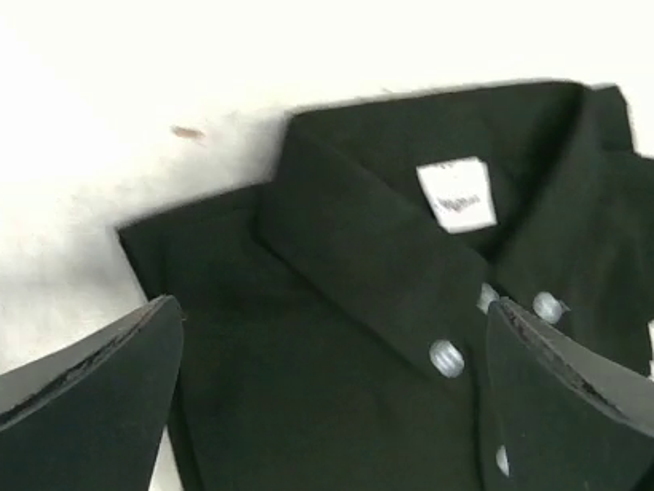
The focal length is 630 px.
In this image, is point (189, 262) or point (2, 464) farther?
point (189, 262)

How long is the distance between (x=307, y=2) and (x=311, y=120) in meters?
0.06

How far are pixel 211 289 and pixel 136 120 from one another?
68mm

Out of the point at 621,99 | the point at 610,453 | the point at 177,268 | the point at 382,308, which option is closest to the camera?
the point at 610,453

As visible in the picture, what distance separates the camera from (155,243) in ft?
0.69

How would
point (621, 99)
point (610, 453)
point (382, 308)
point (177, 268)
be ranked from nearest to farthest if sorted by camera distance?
point (610, 453) < point (177, 268) < point (382, 308) < point (621, 99)

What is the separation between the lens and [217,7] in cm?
23.9

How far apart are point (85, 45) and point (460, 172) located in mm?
153

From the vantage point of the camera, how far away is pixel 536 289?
29.0cm

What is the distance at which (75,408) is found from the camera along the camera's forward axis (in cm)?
9.6

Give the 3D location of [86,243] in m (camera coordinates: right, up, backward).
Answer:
(-0.086, 0.001, -0.228)

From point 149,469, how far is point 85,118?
5.44 inches

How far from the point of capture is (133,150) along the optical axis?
0.759ft

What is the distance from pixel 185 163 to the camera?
0.24 metres

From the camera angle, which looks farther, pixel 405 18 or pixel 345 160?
pixel 405 18

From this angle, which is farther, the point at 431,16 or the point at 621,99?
the point at 621,99

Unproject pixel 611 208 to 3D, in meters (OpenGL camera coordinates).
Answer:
(0.146, 0.019, -0.313)

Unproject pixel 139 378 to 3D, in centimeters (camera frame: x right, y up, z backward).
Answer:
(-3.6, -2.6, -12.3)

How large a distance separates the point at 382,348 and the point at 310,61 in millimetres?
122

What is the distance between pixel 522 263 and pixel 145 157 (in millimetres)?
171

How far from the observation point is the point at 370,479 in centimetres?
25.7

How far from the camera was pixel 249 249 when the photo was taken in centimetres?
22.4

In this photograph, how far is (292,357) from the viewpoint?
24.0cm
